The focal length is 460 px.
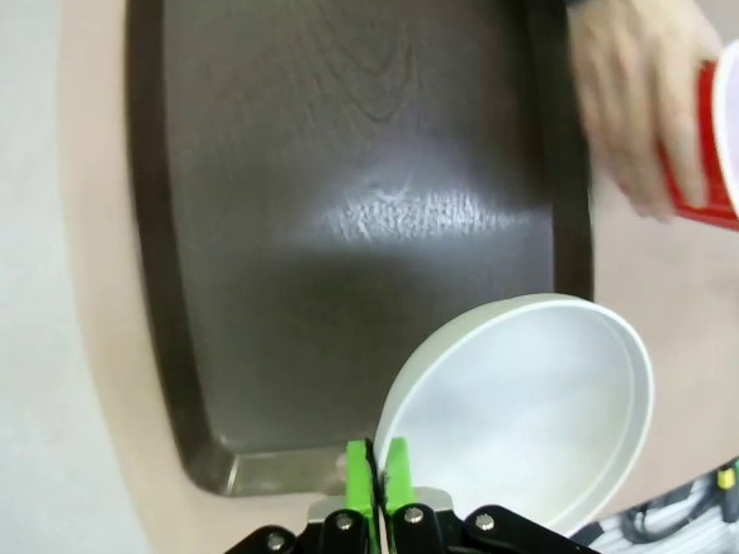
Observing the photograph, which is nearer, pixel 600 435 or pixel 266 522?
pixel 600 435

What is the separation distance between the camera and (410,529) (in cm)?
8.9

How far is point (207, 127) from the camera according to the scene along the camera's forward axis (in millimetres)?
254

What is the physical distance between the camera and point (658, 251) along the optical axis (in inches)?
12.23

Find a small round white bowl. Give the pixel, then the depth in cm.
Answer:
[524,411], 16.3 cm

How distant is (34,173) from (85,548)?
0.30 m

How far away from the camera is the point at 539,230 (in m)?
0.32

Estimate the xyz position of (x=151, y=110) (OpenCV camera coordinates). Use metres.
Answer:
(-0.129, -0.101, 0.243)

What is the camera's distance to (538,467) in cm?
16.8

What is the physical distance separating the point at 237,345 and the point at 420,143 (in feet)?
0.57

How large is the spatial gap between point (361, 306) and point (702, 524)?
2.559ft

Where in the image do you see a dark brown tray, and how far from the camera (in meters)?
(335, 169), 0.276 meters

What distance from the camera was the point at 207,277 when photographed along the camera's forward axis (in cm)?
27.0

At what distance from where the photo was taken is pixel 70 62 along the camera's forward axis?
0.23m

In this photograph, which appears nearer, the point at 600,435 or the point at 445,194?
the point at 600,435

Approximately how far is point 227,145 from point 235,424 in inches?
7.18

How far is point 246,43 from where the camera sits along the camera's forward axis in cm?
25.0

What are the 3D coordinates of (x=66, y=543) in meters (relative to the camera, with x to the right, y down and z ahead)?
(-0.256, 0.225, 0.283)

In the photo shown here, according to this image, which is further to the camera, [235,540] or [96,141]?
[235,540]
